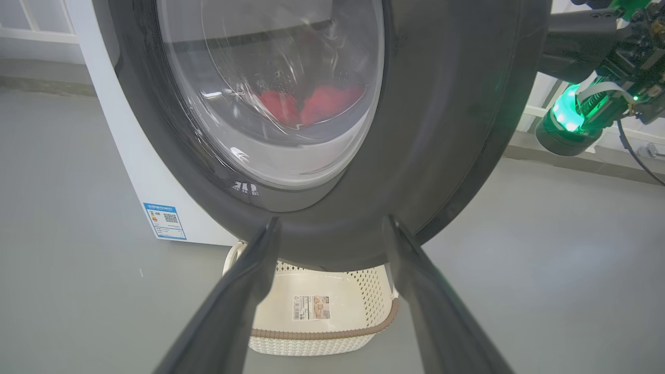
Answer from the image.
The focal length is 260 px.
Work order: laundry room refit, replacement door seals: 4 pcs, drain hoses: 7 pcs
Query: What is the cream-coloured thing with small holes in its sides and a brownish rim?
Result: It is a plastic basket.
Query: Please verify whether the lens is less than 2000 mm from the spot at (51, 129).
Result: yes
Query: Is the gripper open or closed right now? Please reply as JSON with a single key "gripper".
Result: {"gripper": "open"}
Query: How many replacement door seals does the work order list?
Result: The work order lists 4 replacement door seals.
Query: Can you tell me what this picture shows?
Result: A robot's gripper camera looks at a white front-loading washing machine with a dark round door, with a cream plastic basket on the grey floor and part of another robot arm glowing green at the upper right.
